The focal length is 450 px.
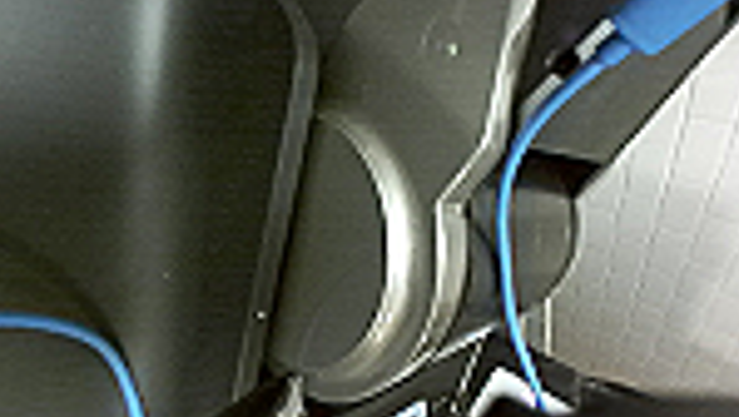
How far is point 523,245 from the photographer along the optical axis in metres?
0.196

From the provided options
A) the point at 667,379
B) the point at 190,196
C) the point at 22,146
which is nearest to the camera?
the point at 22,146

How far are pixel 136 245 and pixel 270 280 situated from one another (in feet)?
0.165

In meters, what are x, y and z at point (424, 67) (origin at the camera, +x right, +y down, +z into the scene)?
(0.018, -0.046, 0.147)

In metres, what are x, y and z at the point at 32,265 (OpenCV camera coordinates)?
(-0.108, 0.018, 0.137)

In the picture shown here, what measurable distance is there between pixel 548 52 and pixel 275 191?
9.8 cm

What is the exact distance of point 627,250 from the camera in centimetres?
117.6

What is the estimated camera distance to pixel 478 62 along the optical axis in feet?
0.458

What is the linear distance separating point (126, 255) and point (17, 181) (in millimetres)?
42

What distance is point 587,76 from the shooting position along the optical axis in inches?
4.76

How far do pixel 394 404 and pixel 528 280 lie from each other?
6.40 inches

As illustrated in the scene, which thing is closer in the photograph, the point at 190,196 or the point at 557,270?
the point at 190,196

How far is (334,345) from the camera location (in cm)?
15.9

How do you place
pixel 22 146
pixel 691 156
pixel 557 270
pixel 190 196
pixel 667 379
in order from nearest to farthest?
pixel 22 146, pixel 190 196, pixel 557 270, pixel 691 156, pixel 667 379

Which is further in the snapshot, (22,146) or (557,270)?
(557,270)

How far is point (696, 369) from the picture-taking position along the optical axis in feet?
4.204

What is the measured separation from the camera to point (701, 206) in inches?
38.17

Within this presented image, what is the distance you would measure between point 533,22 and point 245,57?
9.5 centimetres

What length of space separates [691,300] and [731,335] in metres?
0.122

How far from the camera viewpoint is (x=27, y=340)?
0.136 meters

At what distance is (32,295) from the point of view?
13.8cm

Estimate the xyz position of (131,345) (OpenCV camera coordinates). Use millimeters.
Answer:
(-90, 51, 163)

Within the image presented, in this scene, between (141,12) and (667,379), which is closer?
(141,12)
